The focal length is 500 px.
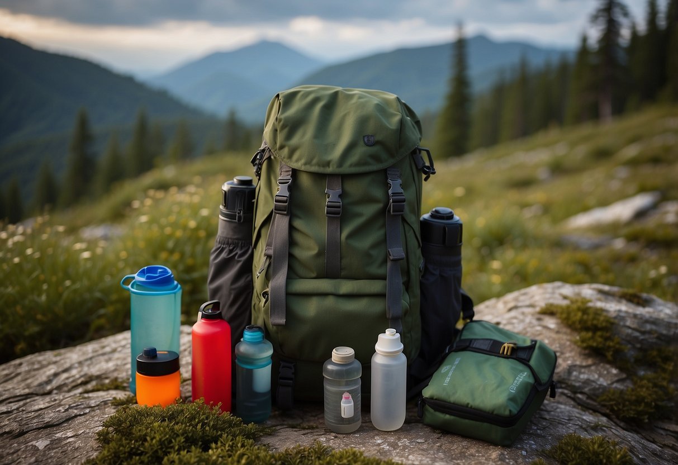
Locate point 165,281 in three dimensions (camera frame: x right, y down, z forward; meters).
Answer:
(-1.11, 0.31, 3.16)

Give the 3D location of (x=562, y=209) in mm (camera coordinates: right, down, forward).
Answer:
(4550, -462, 10117)

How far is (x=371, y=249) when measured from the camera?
115 inches

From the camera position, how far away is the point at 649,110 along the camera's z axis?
71.9ft

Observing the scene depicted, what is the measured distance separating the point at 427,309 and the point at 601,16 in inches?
1316

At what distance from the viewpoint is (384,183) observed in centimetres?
301

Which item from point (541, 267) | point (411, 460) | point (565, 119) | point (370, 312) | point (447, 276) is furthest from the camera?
point (565, 119)

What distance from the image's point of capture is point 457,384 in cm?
278

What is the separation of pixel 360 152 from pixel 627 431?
2.44m

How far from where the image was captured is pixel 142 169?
60.3 metres

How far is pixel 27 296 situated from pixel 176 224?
1618 millimetres

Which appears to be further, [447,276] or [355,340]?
[447,276]

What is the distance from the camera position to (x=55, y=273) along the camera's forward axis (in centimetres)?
493

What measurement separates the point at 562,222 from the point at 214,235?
23.0ft

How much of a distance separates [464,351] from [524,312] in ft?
4.62

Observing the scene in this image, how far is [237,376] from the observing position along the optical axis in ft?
9.61

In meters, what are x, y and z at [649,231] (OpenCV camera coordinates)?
(4.79, -0.01, 7.66)

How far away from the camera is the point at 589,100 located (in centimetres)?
3644

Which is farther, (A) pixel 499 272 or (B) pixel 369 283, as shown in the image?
(A) pixel 499 272

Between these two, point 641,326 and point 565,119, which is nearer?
point 641,326

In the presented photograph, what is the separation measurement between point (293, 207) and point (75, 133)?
5920cm

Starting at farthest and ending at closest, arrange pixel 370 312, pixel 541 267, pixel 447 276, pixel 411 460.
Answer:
pixel 541 267 > pixel 447 276 > pixel 370 312 > pixel 411 460

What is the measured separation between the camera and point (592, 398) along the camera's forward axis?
11.3 ft
